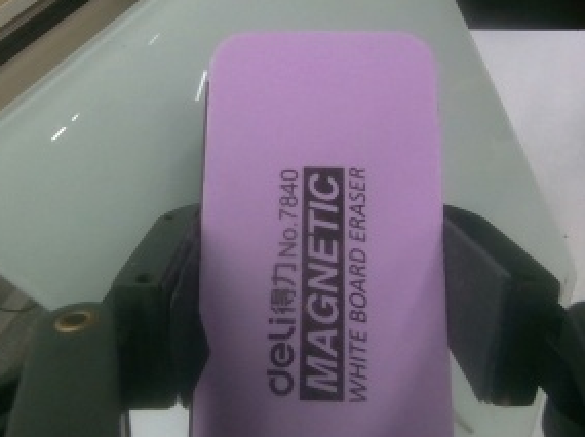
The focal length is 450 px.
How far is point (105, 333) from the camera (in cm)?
6.1
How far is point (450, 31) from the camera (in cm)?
22.1
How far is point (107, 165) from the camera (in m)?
0.112
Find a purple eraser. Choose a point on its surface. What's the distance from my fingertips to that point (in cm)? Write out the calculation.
Where the fingertips would meet: pixel (311, 239), depth ≈ 11.4 cm
Purple eraser: pixel (325, 382), depth ≈ 7.5 cm
Forward = object depth − fingertip depth = 7.5 − 11.4 = -3.9 cm
Right of the fingertips ≈ -0.1 cm
Down from the fingertips ≈ 2.2 cm
Distance = √(forward² + right² + down²) = √((-3.9)² + (-0.1)² + 2.2²) = 4.5 cm
